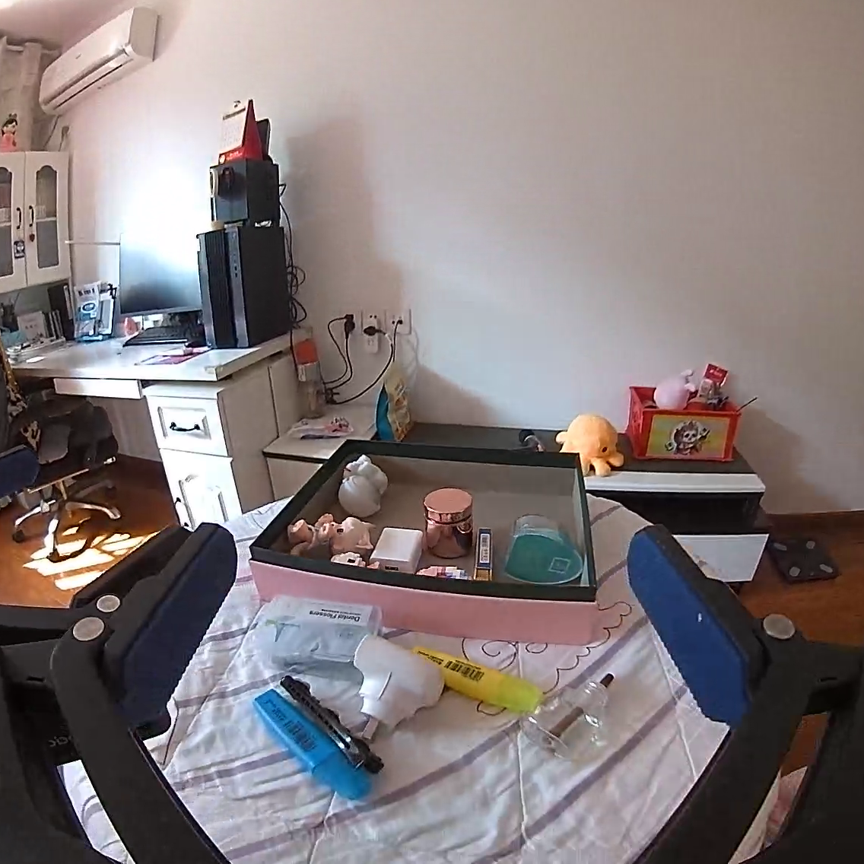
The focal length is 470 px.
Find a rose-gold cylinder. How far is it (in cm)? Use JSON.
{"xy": [447, 508], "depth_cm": 41.3}
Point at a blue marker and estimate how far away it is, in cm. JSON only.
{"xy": [283, 718], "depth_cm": 23.6}
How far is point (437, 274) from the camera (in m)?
1.445
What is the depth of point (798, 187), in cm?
107.1
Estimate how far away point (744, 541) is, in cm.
105.8
